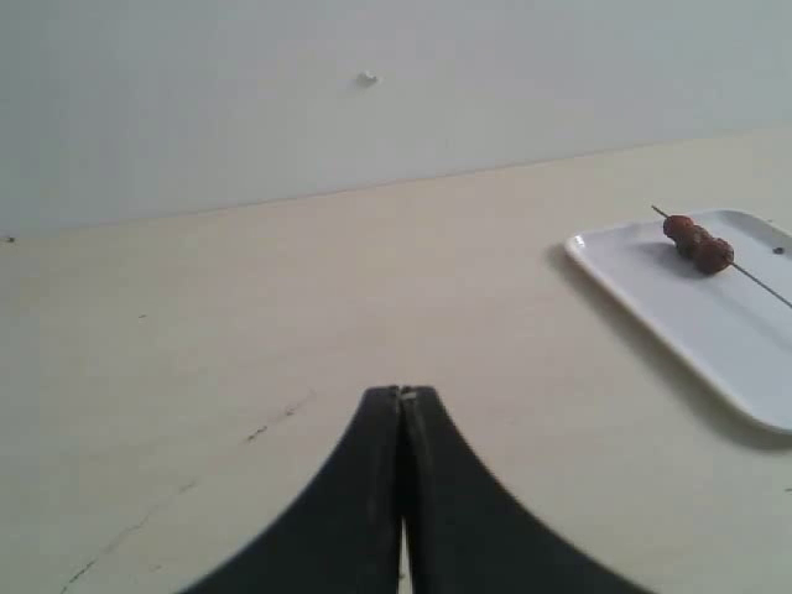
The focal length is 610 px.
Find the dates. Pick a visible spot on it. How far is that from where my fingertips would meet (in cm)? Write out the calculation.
Where the fingertips would meet: pixel (402, 431), depth ≈ 12.0 cm
Dates: pixel (699, 243), depth ≈ 51.6 cm
Ahead = object depth − fingertip depth = 51.6 − 12.0 = 39.6 cm
Right of the fingertips ≈ 25.5 cm
Down from the fingertips ≈ -5.4 cm
Straight-line distance = √(ahead² + right² + down²) = √(39.6² + 25.5² + (-5.4)²) = 47.4 cm
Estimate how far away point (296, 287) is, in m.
0.520
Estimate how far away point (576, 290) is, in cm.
48.6
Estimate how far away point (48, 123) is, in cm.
59.0
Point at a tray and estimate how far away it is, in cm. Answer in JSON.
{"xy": [694, 317], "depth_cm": 44.4}
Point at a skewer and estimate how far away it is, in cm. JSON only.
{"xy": [759, 282], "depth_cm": 47.1}
